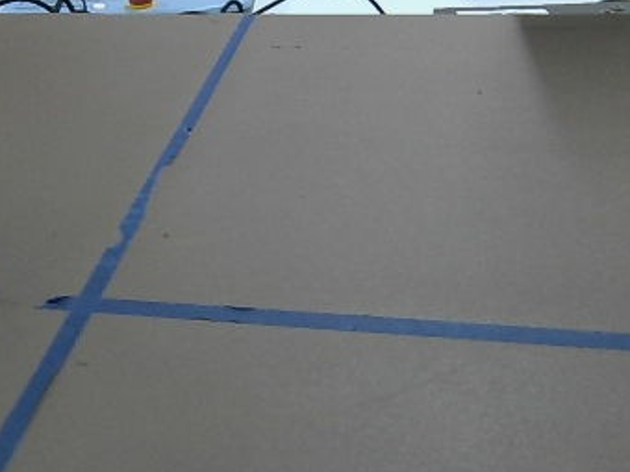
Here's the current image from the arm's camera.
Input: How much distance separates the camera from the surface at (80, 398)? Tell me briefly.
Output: Looking through the camera, the surface at (80, 398) is about 31.1 centimeters away.
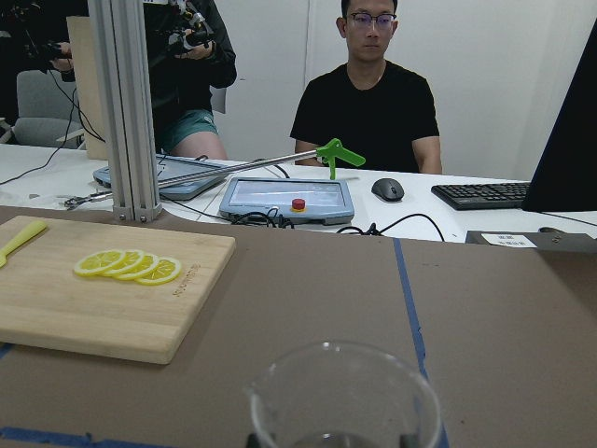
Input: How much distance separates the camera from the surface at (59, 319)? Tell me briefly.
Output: Looking through the camera, the surface at (59, 319) is about 42.4 centimeters away.
